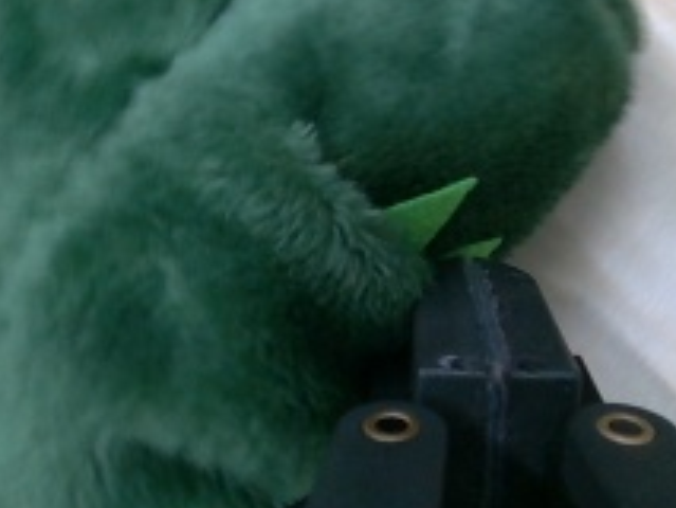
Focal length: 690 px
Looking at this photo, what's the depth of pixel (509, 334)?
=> around 3in
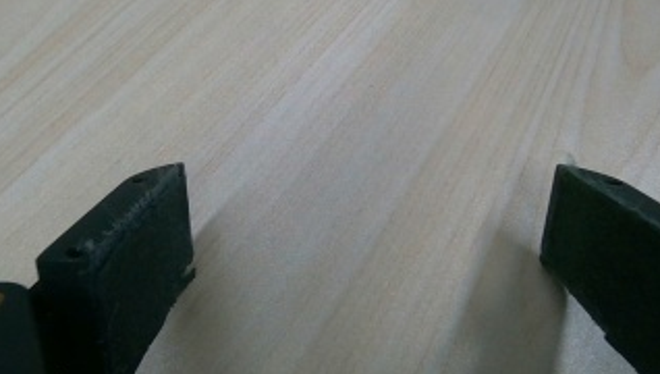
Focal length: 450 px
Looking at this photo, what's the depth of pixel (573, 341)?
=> around 4in
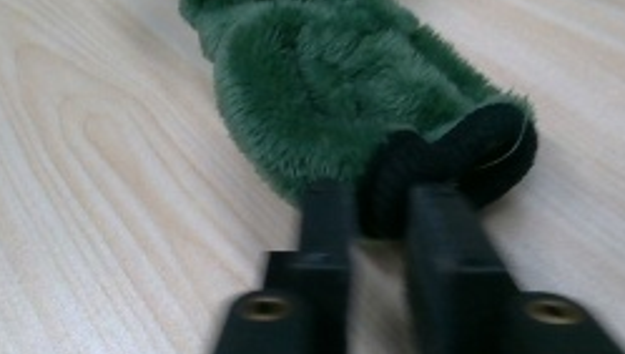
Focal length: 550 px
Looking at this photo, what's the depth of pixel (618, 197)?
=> around 5in
